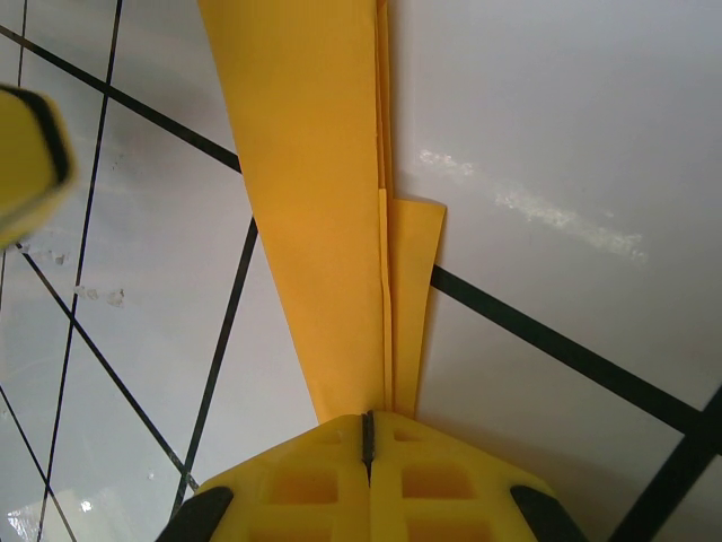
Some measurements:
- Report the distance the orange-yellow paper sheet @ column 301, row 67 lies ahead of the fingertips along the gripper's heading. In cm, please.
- about 4.3 centimeters
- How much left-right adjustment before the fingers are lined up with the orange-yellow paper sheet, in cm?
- left by 1.6 centimeters
